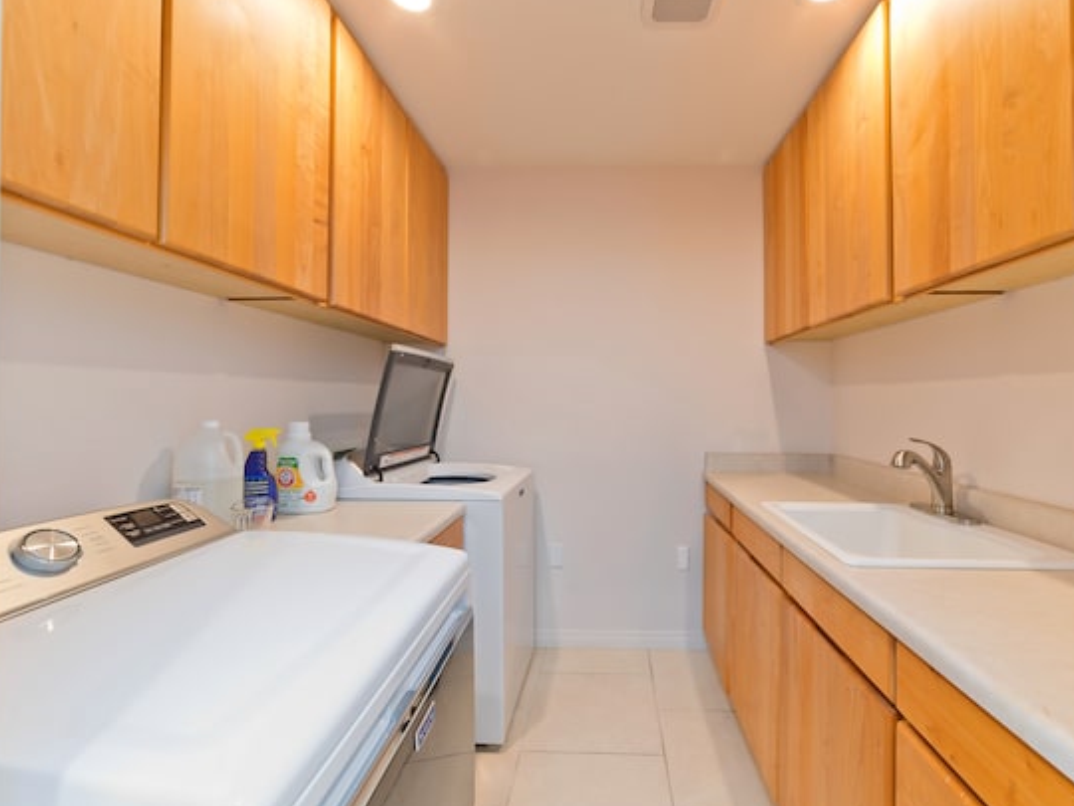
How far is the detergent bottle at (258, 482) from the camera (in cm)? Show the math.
Endpoints: (262, 427), (260, 525)
True size ≈ 27.2 cm
Size in the image = √((262 - 260)² + (525 - 427)²) = 98 px
Focal length ≈ 530 px
Depth = focal length · true size / size in the image = 530 · 27.2 / 98 = 147.1 cm
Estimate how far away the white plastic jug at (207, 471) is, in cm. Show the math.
Endpoints: (214, 419), (214, 514)
True size ≈ 23.9 cm
Size in the image = 514 - 419 = 95 px
Depth = focal length · true size / size in the image = 530 · 23.9 / 95 = 133.3 cm
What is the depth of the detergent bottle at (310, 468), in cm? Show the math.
Endpoints: (306, 421), (306, 514)
True size ≈ 28.7 cm
Size in the image = 514 - 421 = 93 px
Depth = focal length · true size / size in the image = 530 · 28.7 / 93 = 163.6 cm
